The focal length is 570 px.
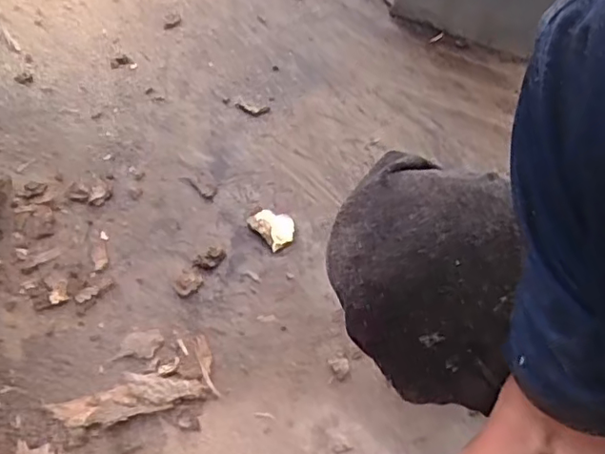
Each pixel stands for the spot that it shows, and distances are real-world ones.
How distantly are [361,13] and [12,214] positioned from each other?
733 mm

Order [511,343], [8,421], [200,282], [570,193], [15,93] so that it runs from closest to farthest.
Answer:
[570,193]
[511,343]
[8,421]
[200,282]
[15,93]

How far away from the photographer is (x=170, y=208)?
2.614ft

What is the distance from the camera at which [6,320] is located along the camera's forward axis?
2.315 feet

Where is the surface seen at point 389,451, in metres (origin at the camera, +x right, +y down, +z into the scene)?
(0.098, 0.254, 0.657)

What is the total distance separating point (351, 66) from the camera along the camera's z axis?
1018mm

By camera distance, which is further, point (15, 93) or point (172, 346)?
point (15, 93)

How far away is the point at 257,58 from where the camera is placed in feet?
3.218

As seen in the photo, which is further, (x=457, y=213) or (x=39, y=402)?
(x=39, y=402)

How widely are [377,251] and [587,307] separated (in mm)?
118

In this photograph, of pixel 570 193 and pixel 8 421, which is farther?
pixel 8 421

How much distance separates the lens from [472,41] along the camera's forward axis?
105.6cm

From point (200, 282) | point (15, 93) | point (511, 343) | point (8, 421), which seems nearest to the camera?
point (511, 343)

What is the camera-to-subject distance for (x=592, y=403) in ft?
1.044

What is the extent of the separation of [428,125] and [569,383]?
0.664 metres

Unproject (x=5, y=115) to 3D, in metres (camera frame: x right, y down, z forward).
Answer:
(-0.466, -0.174, 0.878)

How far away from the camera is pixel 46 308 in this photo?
2.333 ft

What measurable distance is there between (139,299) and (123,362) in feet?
0.284

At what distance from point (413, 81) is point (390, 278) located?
0.698 m

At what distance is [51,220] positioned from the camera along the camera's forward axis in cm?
77.9

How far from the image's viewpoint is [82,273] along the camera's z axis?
2.428 ft

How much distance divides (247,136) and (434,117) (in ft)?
1.012

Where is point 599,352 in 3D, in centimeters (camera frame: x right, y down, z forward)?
(14.7, 6.2, 29.4)
